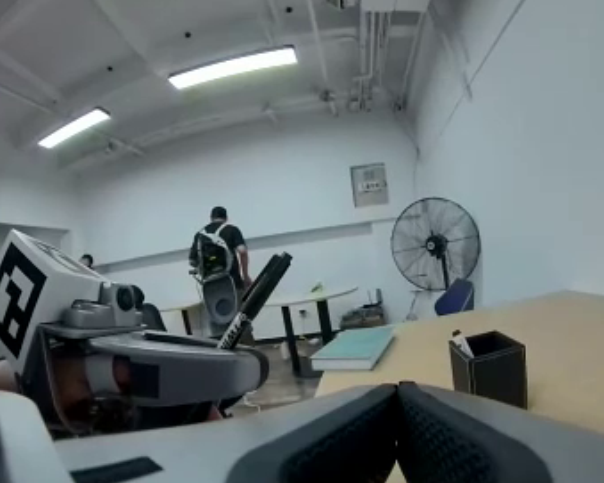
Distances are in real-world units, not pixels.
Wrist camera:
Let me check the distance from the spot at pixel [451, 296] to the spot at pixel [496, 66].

4.4 feet

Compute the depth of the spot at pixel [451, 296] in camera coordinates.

4.2 feet

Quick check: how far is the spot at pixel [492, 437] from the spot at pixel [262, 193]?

12.4 feet

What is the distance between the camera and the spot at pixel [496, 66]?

3.5 feet

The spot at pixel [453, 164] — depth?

6.5 feet

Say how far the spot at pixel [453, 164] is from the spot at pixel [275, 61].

5.9 feet

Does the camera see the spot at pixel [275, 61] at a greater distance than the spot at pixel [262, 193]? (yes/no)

No

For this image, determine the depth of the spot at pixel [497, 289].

4.6 feet

